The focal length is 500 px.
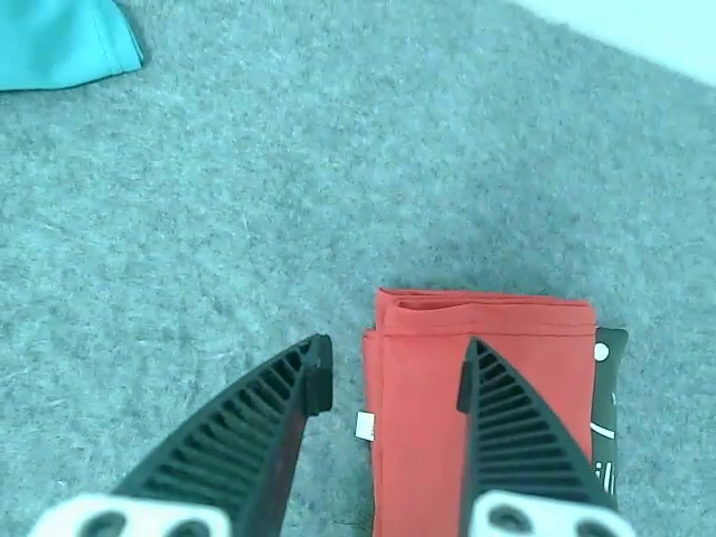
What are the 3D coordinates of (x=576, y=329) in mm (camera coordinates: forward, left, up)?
(310, -127, -37)

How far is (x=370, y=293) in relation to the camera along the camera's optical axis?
1.093 feet

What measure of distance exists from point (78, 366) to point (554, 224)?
1.063 feet

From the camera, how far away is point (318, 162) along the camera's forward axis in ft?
1.11

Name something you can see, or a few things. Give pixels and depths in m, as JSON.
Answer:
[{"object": "folded red shirt", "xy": [427, 420], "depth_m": 0.285}]

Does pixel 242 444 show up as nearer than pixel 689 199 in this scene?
Yes

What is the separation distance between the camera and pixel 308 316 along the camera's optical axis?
32.2 centimetres

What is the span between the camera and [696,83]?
415 mm

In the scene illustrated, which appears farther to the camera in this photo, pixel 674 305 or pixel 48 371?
pixel 674 305

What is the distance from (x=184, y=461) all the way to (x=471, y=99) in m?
0.34

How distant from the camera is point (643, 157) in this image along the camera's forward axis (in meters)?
0.39

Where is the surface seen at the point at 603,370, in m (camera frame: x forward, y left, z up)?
(0.329, -0.152, -0.066)

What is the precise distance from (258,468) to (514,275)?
29.6cm

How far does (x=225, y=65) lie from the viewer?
1.102 ft

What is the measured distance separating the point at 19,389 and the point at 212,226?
0.460 feet

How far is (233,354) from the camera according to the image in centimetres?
30.9

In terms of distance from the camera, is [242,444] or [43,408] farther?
[43,408]

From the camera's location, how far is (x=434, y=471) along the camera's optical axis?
0.925 ft
